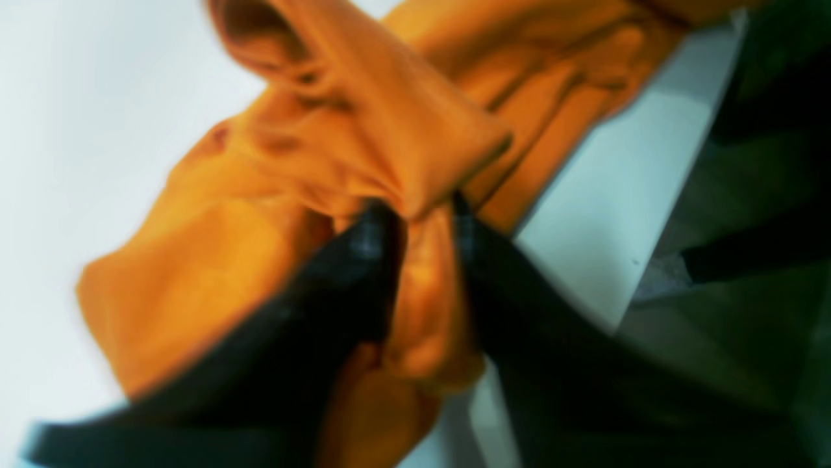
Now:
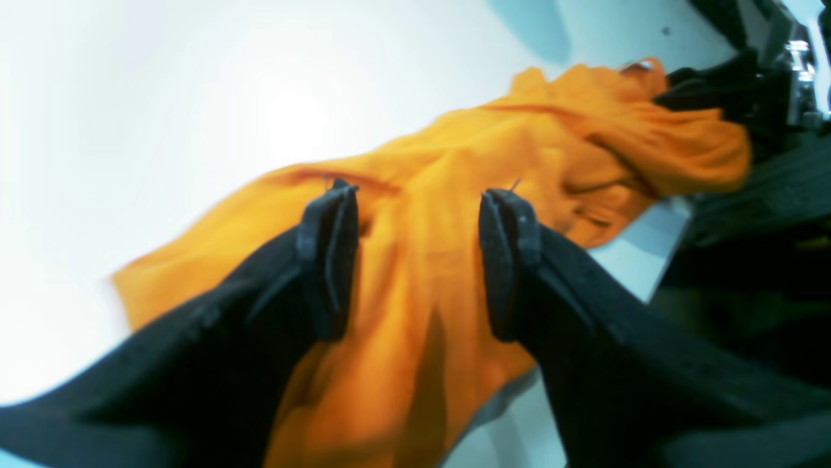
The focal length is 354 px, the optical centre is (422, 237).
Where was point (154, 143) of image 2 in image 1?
[116, 143]
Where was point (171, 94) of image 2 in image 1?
[116, 91]
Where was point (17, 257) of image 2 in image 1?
[40, 275]
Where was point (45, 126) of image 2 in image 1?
[23, 157]
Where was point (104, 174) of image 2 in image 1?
[83, 185]
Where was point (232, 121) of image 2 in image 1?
[178, 98]
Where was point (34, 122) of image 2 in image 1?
[14, 156]
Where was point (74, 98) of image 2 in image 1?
[37, 123]
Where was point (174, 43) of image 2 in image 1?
[103, 39]
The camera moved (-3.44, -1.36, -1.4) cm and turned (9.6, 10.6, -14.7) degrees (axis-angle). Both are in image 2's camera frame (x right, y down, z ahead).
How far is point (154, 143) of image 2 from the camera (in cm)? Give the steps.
In image 1: (116, 143)
Lens distortion: small
Without the rotation = (116, 143) rotated by (-9.6, -10.6, 14.7) degrees = (36, 99)
Shift in x = 36 - 154 = -118 px
Pixels from centre = 36 - 422 = -386 px
Depth = (focal length * move right - pixels from centre * move ahead) / shift = (354 * (-3.44) - (-386) * (-1.4)) / (-118) = (-1217.76 - 540.4) / (-118) = -1758.16 / (-118) = 14.9 cm
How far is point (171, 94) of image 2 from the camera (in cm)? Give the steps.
In image 1: (116, 91)
Lens distortion: small
Without the rotation = (116, 91) rotated by (-9.6, -10.6, 14.7) degrees = (61, 49)
Shift in x = 61 - 171 = -110 px
Pixels from centre = 61 - 422 = -361 px
Depth = (focal length * move right - pixels from centre * move ahead) / shift = (354 * (-3.44) - (-361) * (-1.4)) / (-110) = (-1217.76 - 505.4) / (-110) = -1723.16 / (-110) = 15.7 cm
